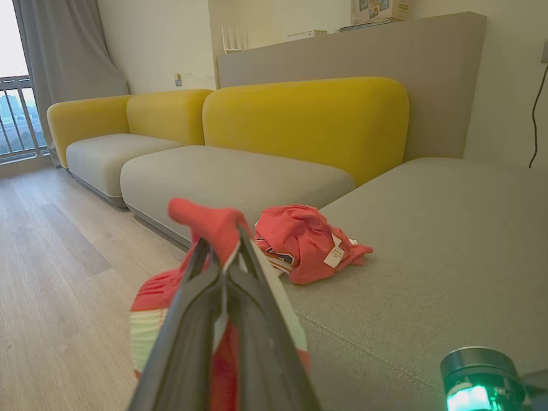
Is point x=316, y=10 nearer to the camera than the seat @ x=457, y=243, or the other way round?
The seat @ x=457, y=243.

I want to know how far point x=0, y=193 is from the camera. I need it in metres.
Estimated at 2.182 metres.

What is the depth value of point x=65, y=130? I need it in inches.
92.0 inches or so.

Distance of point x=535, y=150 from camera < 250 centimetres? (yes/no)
Yes.

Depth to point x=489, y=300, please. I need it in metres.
Maybe 0.496 metres.

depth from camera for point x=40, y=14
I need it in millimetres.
Its depth is about 2546 millimetres.

